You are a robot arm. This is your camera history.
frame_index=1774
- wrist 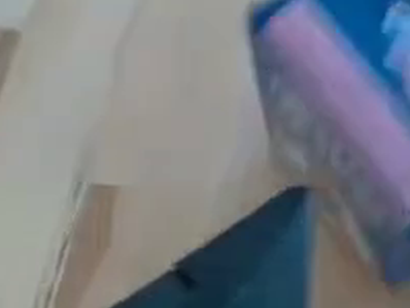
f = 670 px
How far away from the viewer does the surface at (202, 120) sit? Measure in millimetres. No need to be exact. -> Looks like 278 mm.
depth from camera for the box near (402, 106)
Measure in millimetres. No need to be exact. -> Its depth is about 138 mm.
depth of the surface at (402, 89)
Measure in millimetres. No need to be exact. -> Maybe 139 mm.
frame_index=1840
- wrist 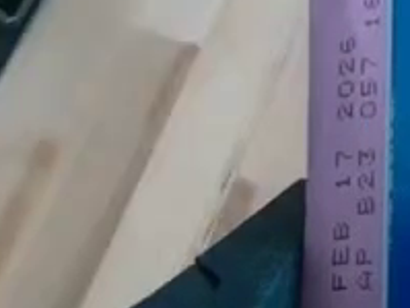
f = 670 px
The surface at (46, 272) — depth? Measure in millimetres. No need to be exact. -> About 351 mm.
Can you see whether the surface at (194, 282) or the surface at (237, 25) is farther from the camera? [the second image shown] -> The surface at (237, 25) is deeper.
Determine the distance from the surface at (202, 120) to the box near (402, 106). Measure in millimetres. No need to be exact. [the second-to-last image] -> About 146 mm.
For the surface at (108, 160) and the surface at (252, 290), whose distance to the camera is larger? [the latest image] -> I'd go with the surface at (108, 160).
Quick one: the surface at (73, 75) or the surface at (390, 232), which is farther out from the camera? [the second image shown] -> The surface at (73, 75) is the more distant one.
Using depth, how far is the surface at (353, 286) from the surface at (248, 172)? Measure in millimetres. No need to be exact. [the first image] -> That's roughly 60 mm.
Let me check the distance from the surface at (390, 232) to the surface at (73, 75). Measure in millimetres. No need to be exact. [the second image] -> Around 310 mm.
